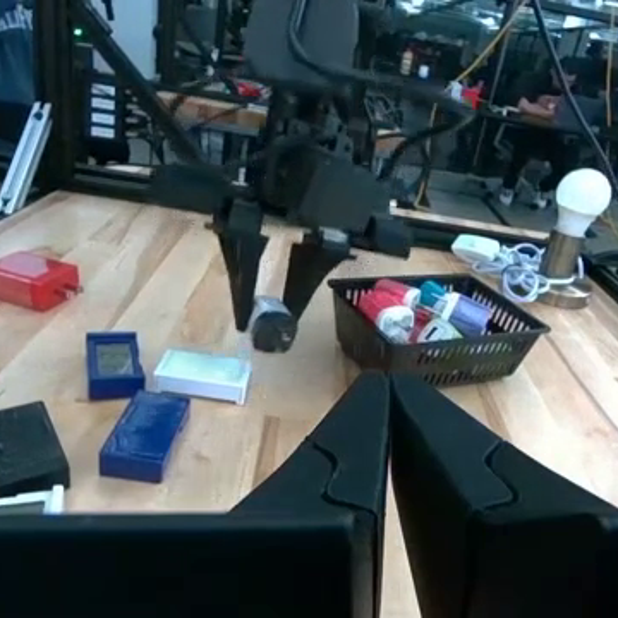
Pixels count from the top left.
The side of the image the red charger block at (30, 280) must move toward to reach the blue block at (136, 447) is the right.
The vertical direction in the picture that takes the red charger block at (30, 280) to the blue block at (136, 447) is down.
